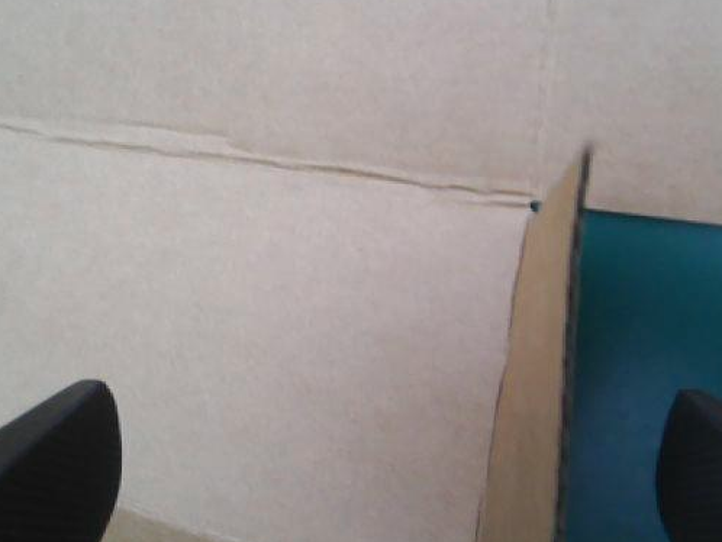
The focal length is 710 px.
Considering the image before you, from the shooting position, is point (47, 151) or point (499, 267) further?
point (47, 151)

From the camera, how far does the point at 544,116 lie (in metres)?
0.17

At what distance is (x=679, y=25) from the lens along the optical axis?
0.16m

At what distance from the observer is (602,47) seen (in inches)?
6.56

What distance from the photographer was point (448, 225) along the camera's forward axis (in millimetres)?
189

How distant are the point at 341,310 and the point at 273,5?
88 mm

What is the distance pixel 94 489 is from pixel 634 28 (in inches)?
5.76

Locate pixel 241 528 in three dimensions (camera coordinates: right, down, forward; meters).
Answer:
(-0.038, 0.082, 0.235)

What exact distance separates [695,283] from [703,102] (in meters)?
0.04

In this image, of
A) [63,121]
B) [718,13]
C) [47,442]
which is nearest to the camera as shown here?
[47,442]

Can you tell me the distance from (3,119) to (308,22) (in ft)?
0.39

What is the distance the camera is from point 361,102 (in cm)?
19.3

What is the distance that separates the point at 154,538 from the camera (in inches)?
9.89

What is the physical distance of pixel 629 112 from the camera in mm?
167

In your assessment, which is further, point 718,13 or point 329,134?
point 329,134

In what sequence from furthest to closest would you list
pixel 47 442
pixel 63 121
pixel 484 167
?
pixel 63 121 > pixel 484 167 > pixel 47 442

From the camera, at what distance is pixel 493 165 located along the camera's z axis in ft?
0.60

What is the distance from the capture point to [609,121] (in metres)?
0.17

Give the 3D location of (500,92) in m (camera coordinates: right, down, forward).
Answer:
(0.035, -0.045, 0.178)

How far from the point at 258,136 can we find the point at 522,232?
0.08 m

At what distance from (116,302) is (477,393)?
0.12 metres

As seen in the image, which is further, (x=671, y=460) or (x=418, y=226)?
(x=418, y=226)

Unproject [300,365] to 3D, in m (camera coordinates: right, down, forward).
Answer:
(-0.018, 0.028, 0.215)
